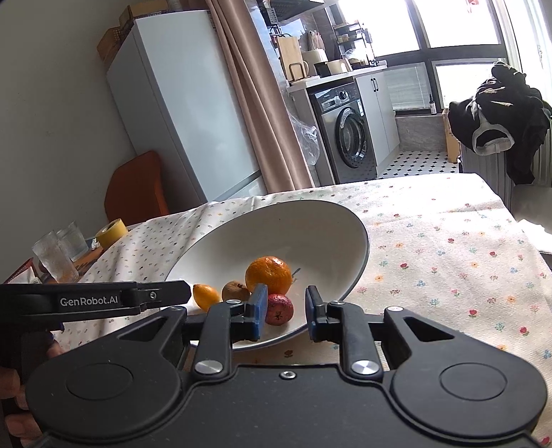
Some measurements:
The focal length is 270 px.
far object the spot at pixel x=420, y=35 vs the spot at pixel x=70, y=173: The spot at pixel x=420, y=35
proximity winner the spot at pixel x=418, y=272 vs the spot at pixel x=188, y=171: The spot at pixel x=418, y=272
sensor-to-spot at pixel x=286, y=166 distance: 123.8 cm
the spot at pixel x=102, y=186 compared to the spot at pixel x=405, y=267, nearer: The spot at pixel x=405, y=267
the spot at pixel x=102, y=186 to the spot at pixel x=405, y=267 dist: 143.8 cm
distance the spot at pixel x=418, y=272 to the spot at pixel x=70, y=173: 146.6 cm
